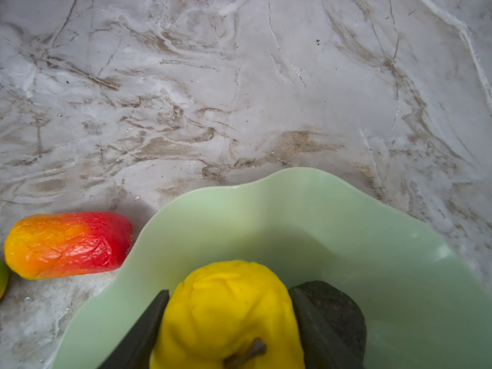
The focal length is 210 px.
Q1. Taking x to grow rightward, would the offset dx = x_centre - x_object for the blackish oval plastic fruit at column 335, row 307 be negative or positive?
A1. negative

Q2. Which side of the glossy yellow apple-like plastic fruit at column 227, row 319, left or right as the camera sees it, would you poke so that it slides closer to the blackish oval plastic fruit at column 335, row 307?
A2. left

